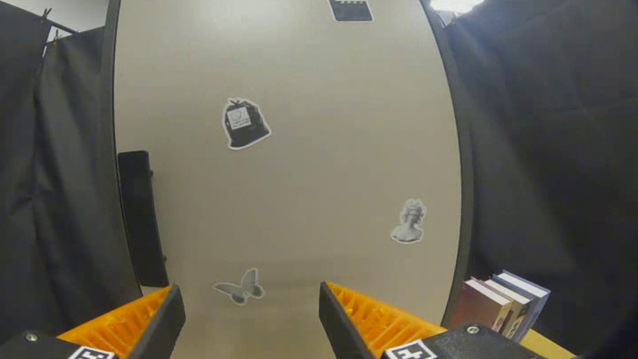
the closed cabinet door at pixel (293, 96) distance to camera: 24.9 cm
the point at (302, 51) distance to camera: 24.7 cm
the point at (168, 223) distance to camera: 23.8 cm
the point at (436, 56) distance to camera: 26.3 cm
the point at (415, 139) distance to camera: 26.6 cm
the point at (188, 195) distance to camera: 24.0 cm
